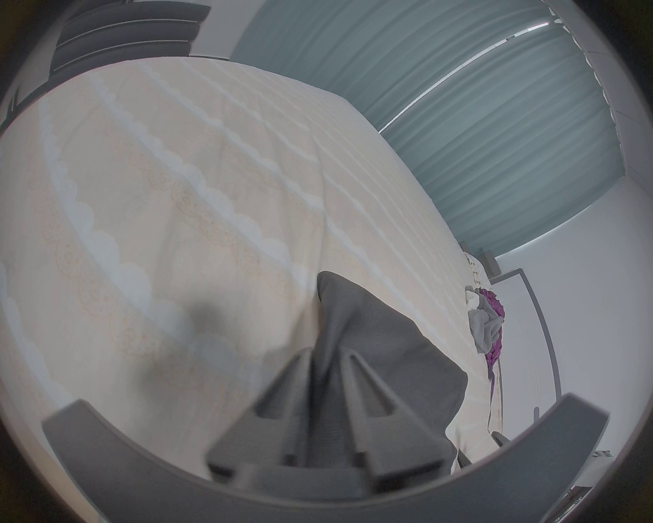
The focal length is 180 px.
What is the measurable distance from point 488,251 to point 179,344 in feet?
7.362

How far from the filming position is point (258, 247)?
11.7 cm

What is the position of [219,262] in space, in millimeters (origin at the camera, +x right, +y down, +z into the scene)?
(-64, 0, 96)

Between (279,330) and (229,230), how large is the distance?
7.3cm

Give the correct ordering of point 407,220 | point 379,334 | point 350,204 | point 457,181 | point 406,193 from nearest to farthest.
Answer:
point 379,334 < point 350,204 < point 407,220 < point 406,193 < point 457,181

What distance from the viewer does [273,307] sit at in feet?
0.356

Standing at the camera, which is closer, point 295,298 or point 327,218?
point 295,298

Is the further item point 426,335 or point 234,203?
point 426,335

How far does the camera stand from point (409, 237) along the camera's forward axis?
1.137ft

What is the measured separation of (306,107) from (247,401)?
503 mm

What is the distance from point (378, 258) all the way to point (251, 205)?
0.524 ft

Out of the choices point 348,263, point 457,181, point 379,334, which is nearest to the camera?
point 379,334

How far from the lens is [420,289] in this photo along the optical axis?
10.97 inches

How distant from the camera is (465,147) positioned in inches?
38.32

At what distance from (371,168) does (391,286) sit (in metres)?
0.314

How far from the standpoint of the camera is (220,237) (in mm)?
102

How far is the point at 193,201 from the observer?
9.7cm

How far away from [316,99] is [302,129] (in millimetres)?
350

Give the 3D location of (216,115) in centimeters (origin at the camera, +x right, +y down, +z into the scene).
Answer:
(-11.9, -15.9, 13.6)

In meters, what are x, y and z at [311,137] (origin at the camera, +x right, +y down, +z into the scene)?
(-0.024, -0.202, 0.248)

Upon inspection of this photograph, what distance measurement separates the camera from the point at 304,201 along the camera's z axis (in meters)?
0.166

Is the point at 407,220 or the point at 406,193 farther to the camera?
the point at 406,193

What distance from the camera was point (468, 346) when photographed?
15.17 inches
